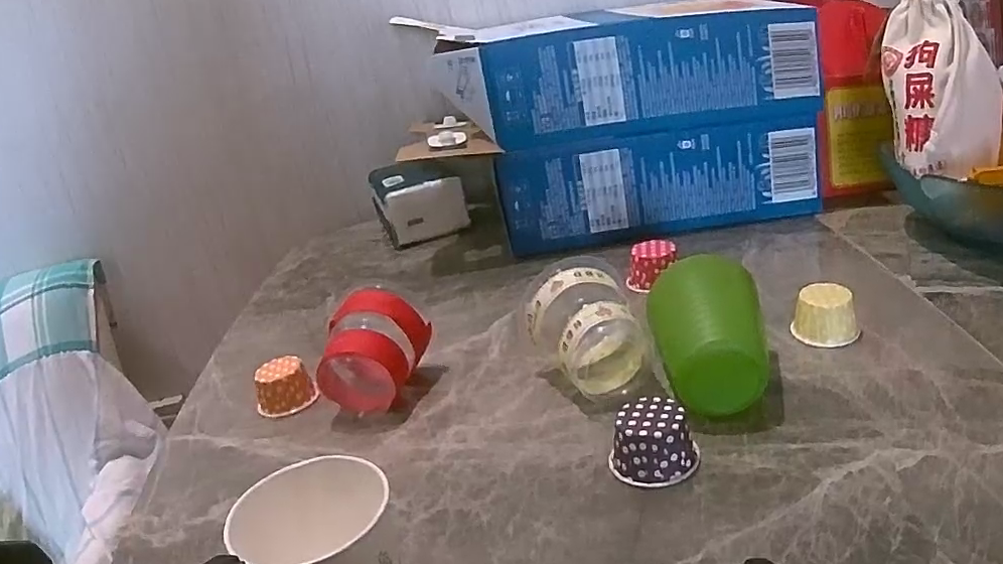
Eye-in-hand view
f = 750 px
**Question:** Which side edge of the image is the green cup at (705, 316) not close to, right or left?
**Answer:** Left

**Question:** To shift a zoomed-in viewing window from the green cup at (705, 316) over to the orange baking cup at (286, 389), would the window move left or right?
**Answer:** Left

